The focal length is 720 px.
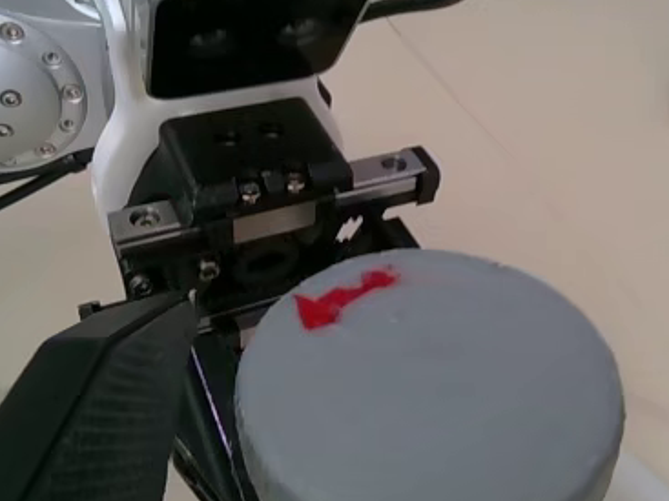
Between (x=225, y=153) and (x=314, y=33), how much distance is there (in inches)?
1.35

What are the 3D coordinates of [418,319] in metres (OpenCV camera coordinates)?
(0.011, 0.009, 0.093)

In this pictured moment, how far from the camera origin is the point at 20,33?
213 mm

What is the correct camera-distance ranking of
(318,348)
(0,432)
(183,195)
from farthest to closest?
(183,195), (318,348), (0,432)

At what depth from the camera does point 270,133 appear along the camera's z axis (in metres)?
0.170

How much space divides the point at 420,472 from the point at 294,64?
0.103m

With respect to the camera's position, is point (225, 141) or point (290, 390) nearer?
point (290, 390)

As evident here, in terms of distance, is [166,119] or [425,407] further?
[166,119]

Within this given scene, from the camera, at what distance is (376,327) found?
93 millimetres

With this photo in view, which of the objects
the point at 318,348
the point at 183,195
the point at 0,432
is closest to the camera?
the point at 0,432

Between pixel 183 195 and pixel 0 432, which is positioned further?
pixel 183 195

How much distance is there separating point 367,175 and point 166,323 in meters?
0.095

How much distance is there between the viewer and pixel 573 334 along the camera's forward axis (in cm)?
9.2

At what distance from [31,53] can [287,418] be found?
0.568 ft

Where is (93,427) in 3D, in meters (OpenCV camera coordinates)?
(-0.023, 0.017, 0.070)

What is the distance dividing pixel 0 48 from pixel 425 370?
7.01 inches

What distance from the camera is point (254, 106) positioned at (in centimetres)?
17.3

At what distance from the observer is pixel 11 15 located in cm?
21.0

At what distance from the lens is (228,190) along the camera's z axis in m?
0.155

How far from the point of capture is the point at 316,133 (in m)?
0.170

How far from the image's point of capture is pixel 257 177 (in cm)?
15.9

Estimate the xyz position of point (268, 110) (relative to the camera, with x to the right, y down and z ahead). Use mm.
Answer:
(-15, -33, 172)

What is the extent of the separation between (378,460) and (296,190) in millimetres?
89
